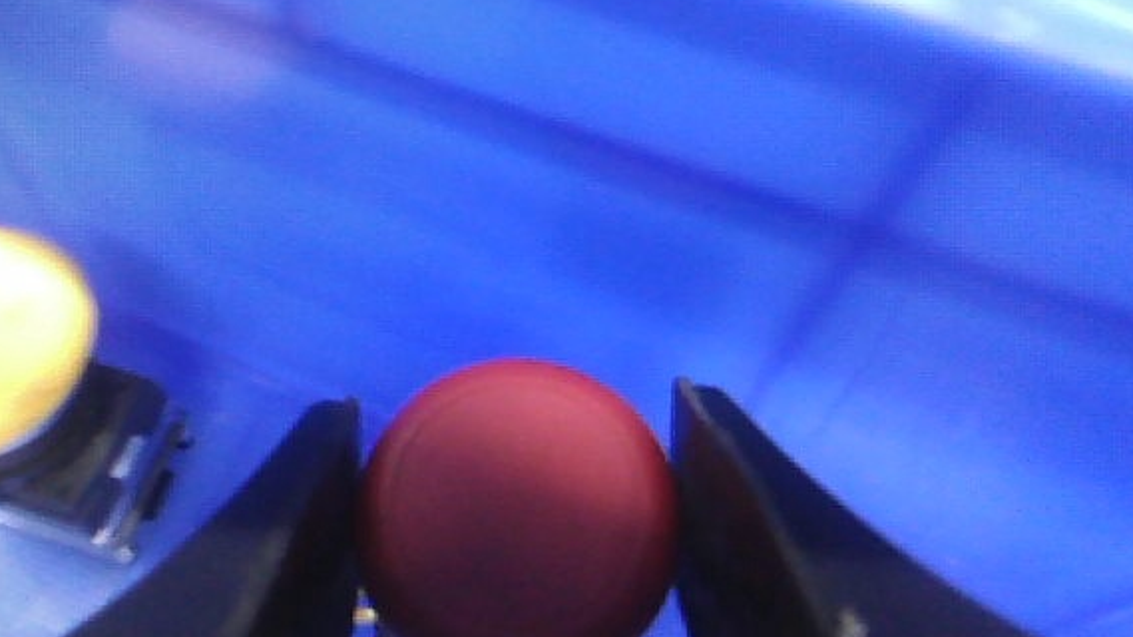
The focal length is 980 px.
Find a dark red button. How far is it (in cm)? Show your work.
Location: (518, 532)
Opposite edges: (357, 529), (674, 529)
Size in the image = 674 - 357 = 317 px
True size ≈ 3.2 cm
Distance from the camera = focal length * true size / size in the image = 980 * 3.2 / 317 = 9.9 cm
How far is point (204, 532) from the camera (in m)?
0.085
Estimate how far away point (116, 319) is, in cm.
22.5
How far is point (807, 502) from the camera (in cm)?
8.6
